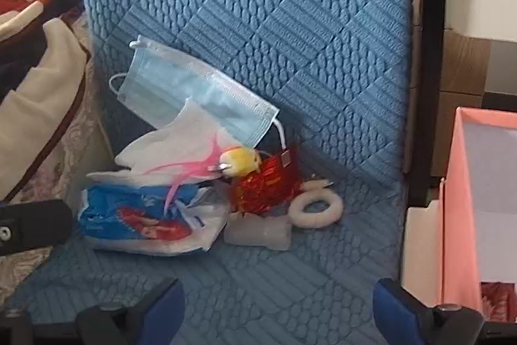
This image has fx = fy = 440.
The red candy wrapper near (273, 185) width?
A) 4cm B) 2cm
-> A) 4cm
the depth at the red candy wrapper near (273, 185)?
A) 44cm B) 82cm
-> A) 44cm
